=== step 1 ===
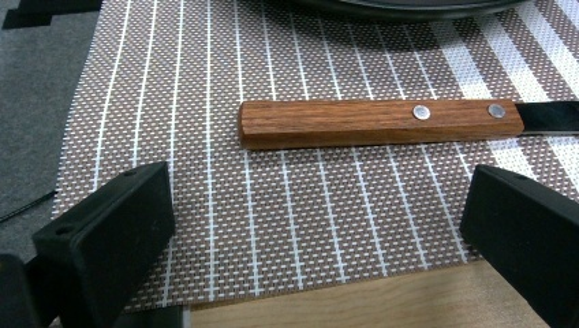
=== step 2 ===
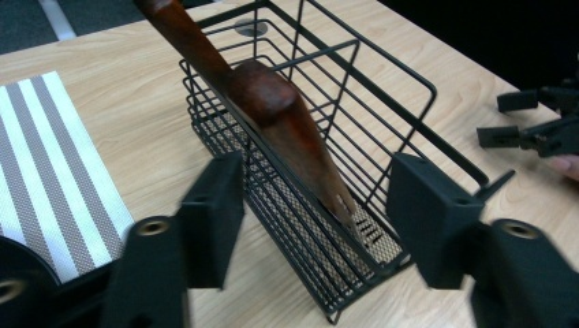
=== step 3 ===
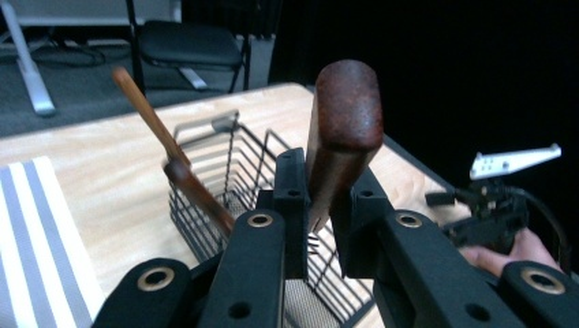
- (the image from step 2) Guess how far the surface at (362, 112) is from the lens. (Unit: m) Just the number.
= 0.352
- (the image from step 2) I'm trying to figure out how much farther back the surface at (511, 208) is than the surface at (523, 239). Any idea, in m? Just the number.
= 0.233
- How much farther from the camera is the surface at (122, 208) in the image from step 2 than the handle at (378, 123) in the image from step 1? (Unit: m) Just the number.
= 0.151
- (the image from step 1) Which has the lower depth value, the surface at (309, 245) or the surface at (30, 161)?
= surface at (309, 245)
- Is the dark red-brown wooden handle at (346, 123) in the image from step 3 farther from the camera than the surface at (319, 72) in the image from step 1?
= nope
